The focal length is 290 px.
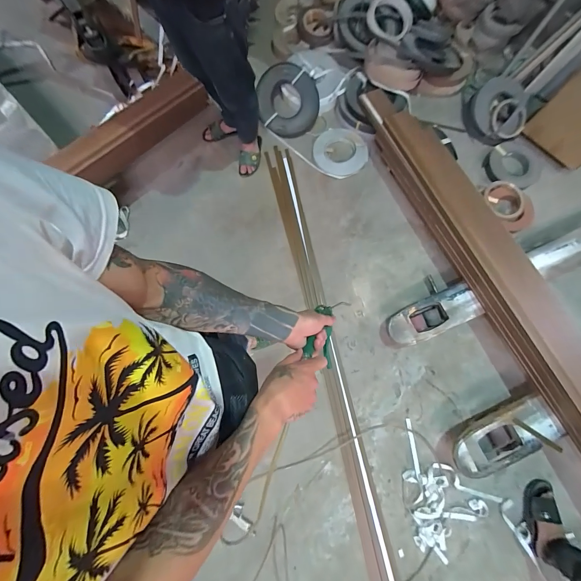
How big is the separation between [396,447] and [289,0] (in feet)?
8.013

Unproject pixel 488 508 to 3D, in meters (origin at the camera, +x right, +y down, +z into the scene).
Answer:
(0.782, 0.845, 1.150)

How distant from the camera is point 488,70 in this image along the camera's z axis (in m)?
1.486

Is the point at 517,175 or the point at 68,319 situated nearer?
the point at 68,319

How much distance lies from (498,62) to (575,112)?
0.571m

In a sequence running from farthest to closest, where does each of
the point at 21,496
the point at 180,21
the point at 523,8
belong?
the point at 523,8
the point at 180,21
the point at 21,496

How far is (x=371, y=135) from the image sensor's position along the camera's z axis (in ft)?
4.501

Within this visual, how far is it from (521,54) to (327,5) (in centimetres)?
105.0

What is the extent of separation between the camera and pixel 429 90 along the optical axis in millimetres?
1445

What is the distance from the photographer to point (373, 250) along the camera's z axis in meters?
1.365

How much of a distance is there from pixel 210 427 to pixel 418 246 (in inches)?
46.41

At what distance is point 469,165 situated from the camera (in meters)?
1.363

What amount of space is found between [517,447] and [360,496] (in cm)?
62.7

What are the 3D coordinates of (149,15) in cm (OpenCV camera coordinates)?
(-64.4, -127.8, 129.8)

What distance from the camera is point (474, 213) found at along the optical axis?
1189mm

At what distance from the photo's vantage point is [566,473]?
46.77 inches

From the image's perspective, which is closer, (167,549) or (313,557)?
(167,549)

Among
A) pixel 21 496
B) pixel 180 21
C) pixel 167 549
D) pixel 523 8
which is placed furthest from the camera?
pixel 523 8

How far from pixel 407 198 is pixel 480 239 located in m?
0.375

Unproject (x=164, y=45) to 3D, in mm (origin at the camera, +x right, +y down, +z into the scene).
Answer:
(-581, -1145, 1314)

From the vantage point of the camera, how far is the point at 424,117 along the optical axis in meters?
1.536

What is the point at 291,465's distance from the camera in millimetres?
1212

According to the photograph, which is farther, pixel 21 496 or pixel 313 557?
pixel 313 557
